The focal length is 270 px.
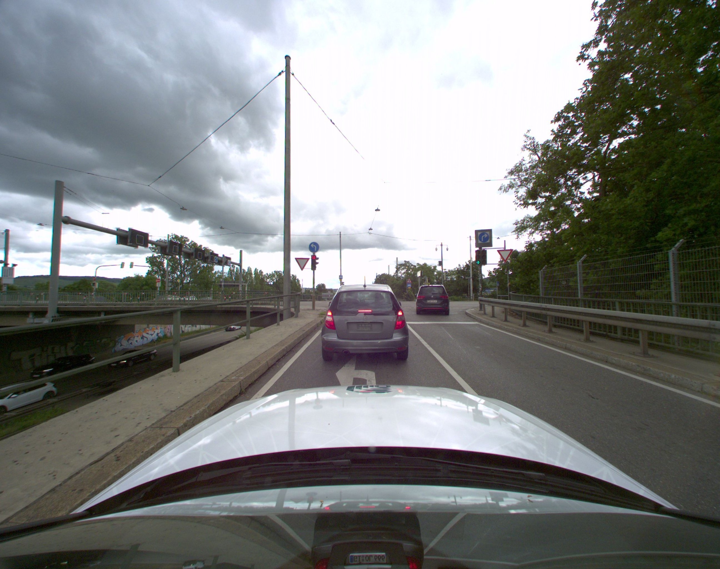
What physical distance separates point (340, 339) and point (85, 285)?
66.8 m

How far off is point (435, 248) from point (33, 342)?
42.5m

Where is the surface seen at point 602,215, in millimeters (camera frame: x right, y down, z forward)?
(9048, -2528, 10262)

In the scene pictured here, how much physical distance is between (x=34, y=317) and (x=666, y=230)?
31.5 meters

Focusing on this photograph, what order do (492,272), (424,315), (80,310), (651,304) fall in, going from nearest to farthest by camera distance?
(651,304) < (424,315) < (80,310) < (492,272)

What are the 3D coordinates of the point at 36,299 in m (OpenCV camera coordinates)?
(-23.71, 1.21, 19.43)

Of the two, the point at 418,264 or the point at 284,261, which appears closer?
the point at 284,261

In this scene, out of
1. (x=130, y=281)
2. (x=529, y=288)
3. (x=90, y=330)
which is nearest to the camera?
(x=529, y=288)

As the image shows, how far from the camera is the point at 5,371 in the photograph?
82.6 ft

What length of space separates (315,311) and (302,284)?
2772 cm

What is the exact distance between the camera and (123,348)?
124 feet

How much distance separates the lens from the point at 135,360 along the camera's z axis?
28.9m

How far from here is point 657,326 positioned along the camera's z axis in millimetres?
4868

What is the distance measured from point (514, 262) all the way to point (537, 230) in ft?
20.9

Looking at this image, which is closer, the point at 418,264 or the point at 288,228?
the point at 288,228

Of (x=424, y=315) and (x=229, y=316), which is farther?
(x=229, y=316)

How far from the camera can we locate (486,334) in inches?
326

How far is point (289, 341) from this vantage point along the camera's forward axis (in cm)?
656

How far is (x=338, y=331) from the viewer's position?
17.0 feet

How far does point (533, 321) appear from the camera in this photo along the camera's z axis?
10.3m

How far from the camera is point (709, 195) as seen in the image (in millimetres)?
7746

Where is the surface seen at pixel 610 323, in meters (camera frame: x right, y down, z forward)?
(5.27, 0.86, 5.79)

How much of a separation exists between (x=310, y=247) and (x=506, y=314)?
35.3 feet
